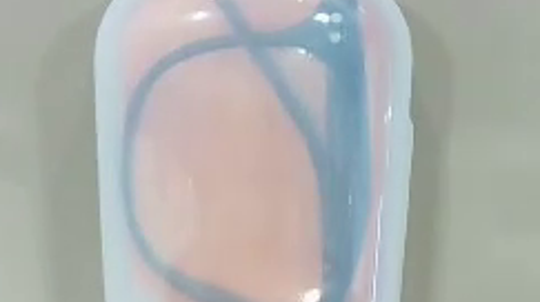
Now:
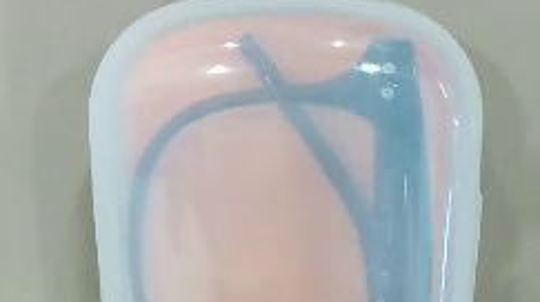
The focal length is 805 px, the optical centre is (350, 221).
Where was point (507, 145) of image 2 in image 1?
[451, 105]
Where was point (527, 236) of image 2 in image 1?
[467, 186]
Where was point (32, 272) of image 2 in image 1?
[33, 204]
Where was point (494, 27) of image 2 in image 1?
[442, 4]
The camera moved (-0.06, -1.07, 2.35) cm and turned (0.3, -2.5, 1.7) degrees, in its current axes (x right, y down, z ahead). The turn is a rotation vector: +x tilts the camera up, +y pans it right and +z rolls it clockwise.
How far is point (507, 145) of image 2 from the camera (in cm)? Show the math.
Match in image 1: (451, 105)
Lens distortion: small
Without the rotation = (451, 105) rotated by (-0.3, 2.5, -1.7) degrees = (483, 105)
Disparity in y = 105 - 145 = -40 px
Pixels from centre = 105 - 221 = -116 px
Depth = (focal length * move down - pixels from centre * move ahead) / disparity = (805 * (-1.07) - (-116) * 2.35) / (-40) = (-861.35 - (-272.6)) / (-40) = -588.75 / (-40) = 14.7 cm
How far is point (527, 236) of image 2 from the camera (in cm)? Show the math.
Match in image 1: (467, 186)
Lens distortion: small
Without the rotation = (467, 186) rotated by (-0.3, 2.5, -1.7) degrees = (502, 186)
Disparity in y = 186 - 236 = -50 px
Pixels from centre = 186 - 221 = -35 px
Depth = (focal length * move down - pixels from centre * move ahead) / disparity = (805 * (-1.07) - (-35) * 2.35) / (-50) = (-861.35 - (-82.25)) / (-50) = -779.1 / (-50) = 15.6 cm
